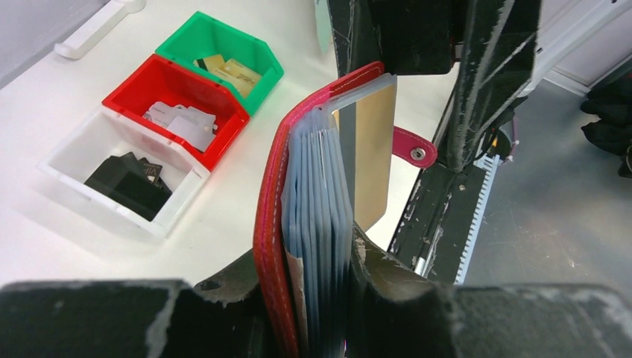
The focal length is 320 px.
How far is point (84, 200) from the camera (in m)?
0.484
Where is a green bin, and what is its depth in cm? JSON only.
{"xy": [205, 37], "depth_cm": 59.5}
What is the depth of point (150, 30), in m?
0.638
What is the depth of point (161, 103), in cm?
55.8
